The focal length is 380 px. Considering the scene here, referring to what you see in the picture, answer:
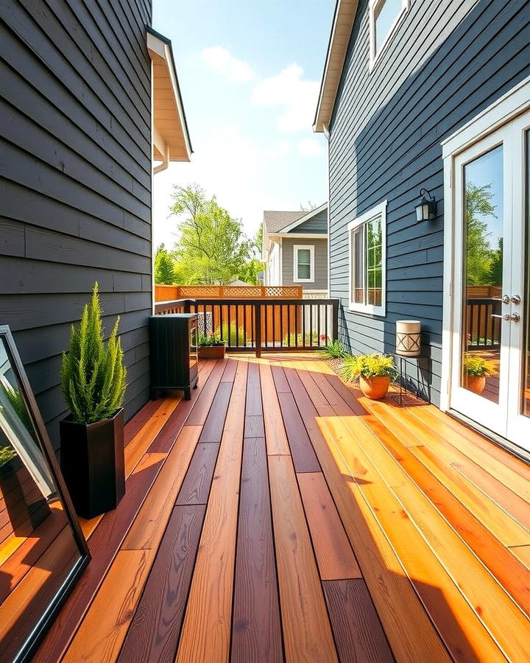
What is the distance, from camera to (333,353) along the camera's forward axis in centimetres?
638

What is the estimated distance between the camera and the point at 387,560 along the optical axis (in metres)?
1.43

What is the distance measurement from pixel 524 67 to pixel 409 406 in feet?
8.36

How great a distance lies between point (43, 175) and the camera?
1.83 meters

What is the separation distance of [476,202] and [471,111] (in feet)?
2.10

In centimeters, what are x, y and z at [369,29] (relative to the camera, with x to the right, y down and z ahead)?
(132, -378, 482)

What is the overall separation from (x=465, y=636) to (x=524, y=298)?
6.13ft

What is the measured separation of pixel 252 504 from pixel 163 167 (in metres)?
4.81

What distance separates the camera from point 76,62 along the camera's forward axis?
221cm

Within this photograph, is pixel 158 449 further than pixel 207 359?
No

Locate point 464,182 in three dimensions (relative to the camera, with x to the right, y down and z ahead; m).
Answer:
(1.52, -1.14, 2.93)

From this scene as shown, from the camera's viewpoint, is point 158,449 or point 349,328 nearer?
point 158,449

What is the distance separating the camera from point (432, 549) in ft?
4.87

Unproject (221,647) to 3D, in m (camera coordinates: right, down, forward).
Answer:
(-0.12, 0.87, 1.06)

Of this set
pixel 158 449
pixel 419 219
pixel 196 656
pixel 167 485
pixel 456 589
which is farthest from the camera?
pixel 419 219

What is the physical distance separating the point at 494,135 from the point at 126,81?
2.82m

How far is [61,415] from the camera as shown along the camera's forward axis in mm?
2035

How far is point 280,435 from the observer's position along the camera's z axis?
277 cm

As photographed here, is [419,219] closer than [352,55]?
Yes

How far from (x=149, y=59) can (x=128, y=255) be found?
2148 mm

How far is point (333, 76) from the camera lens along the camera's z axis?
630 centimetres

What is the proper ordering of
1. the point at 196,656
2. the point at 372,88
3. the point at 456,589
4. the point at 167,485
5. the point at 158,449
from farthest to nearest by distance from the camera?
the point at 372,88 → the point at 158,449 → the point at 167,485 → the point at 456,589 → the point at 196,656

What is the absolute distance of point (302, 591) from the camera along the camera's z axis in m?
1.27
